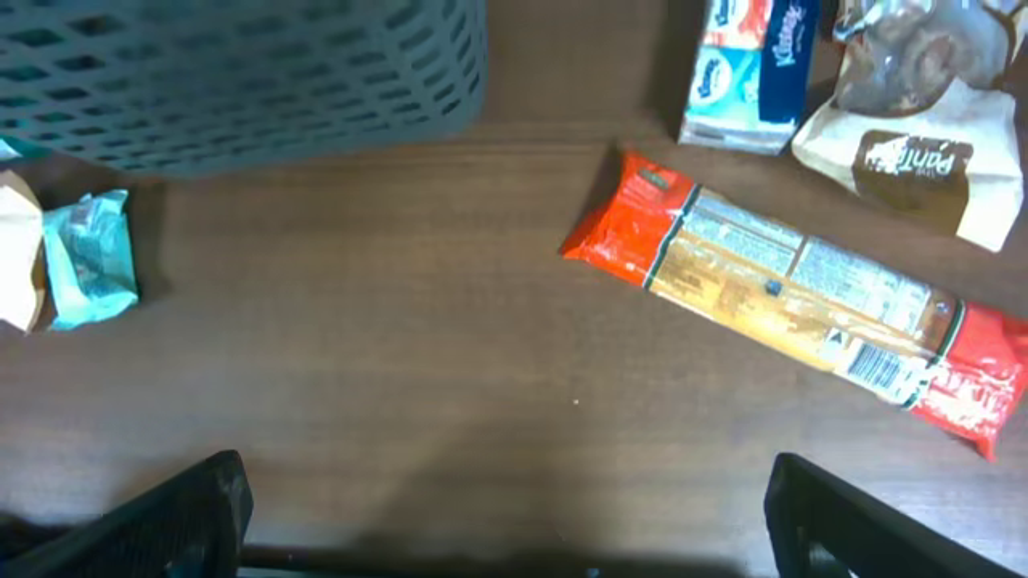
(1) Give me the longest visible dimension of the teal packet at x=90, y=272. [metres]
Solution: around 0.110 m
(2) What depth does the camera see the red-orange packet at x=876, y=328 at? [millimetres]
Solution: The red-orange packet at x=876, y=328 sits about 330 mm away.
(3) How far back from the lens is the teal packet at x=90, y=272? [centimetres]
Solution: Close to 44.7 cm.
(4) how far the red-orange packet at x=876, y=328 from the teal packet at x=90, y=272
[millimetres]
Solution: Approximately 609 mm.
